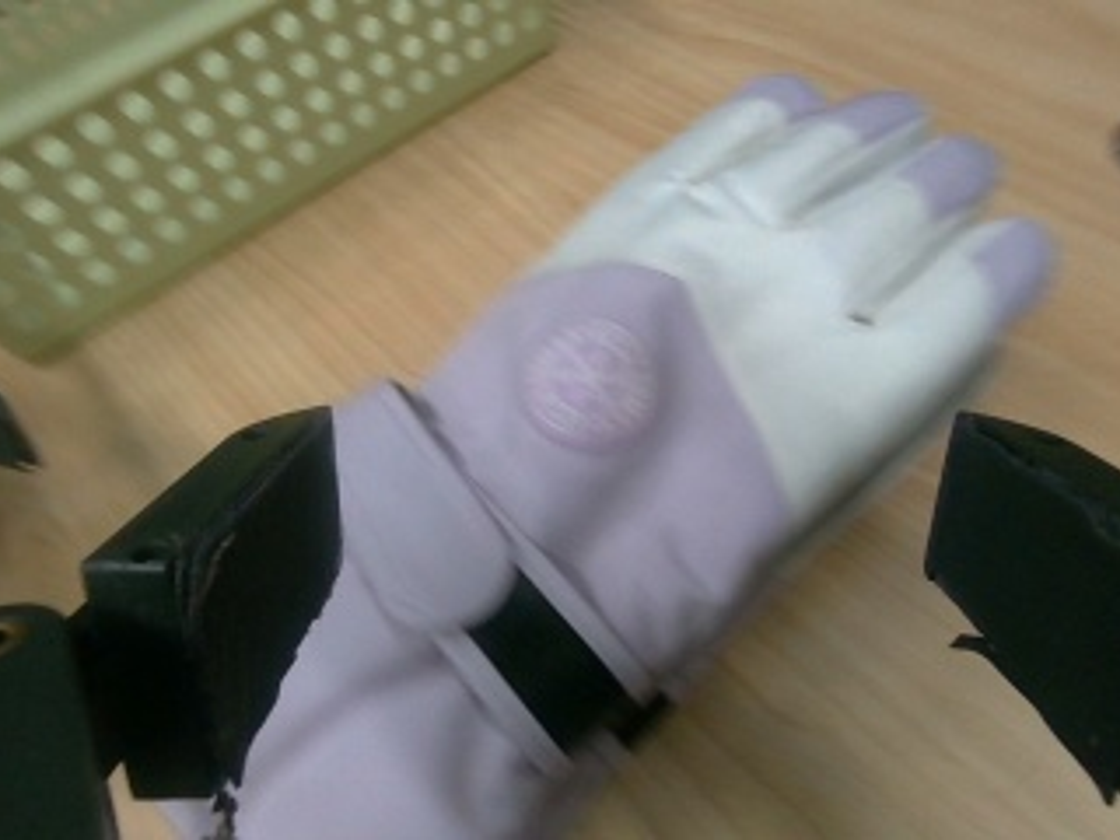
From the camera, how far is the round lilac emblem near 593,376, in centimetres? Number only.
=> 16.1
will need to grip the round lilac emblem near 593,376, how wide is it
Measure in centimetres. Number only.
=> 2.8
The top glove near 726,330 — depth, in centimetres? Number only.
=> 17.2
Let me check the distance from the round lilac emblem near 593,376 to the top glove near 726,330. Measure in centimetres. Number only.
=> 3.4
